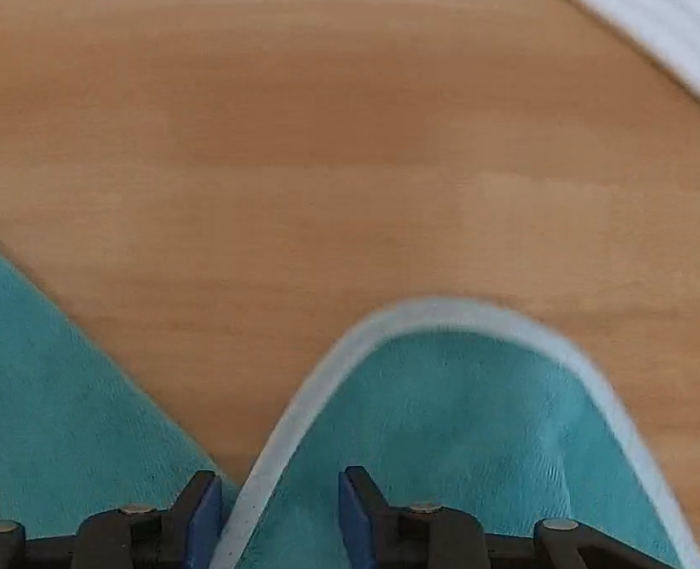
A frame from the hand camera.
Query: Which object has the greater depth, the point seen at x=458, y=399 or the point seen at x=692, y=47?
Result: The point seen at x=692, y=47
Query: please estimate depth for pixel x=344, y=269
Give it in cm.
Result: 21 cm
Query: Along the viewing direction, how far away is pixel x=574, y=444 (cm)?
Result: 17 cm
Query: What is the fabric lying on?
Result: The fabric is lying on a wooden surface.
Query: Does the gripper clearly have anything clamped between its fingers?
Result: No, its fingers are open over the fabric.
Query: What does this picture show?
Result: A wrist-camera view of a wooden surface with teal fabric, part of it edged in pale grey, a white ridged item in a corner, and dark gripper fingers along the bottom.
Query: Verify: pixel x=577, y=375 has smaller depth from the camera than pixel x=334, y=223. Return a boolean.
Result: True
